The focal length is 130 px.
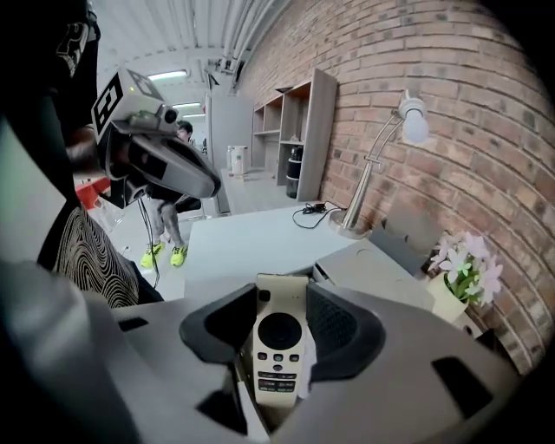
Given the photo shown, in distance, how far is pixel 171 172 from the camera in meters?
0.098

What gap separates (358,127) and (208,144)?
61.13 inches

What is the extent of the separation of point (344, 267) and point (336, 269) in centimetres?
1.9

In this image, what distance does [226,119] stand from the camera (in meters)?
1.218

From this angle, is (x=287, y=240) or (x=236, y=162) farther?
(x=236, y=162)

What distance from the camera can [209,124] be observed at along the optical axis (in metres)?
1.172

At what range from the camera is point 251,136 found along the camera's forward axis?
4.734 feet

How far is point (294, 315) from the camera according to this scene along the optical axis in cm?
9.5

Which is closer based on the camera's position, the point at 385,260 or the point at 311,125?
the point at 385,260

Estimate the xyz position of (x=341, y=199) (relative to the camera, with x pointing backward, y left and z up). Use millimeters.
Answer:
(-574, -276, 104)

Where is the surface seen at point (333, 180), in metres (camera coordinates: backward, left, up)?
(-0.596, -0.251, 0.197)

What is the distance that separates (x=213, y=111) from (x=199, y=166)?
5.451 ft

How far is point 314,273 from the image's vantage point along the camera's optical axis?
0.256m

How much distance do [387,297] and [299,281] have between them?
0.218 m

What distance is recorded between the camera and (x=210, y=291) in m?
0.222

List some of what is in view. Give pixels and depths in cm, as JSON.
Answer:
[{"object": "cream remote", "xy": [279, 342], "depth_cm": 8.3}]

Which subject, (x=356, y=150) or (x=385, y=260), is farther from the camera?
(x=356, y=150)

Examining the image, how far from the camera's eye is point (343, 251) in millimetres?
282
